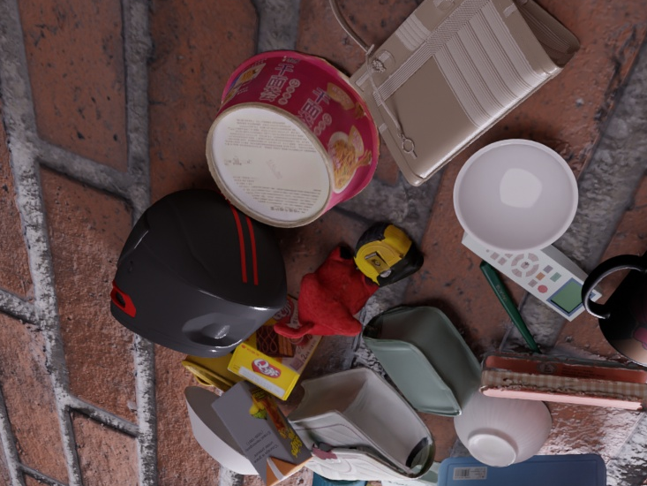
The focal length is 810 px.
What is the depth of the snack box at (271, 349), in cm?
98.9
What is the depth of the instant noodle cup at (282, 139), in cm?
81.0
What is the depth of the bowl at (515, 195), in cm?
74.9
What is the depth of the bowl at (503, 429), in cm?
96.9
